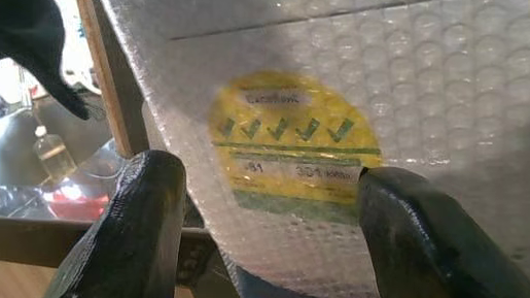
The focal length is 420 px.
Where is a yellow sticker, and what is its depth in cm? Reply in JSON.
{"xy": [289, 139], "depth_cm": 18.0}
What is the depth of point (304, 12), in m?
0.15
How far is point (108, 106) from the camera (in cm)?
41.5
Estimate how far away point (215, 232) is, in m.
0.26
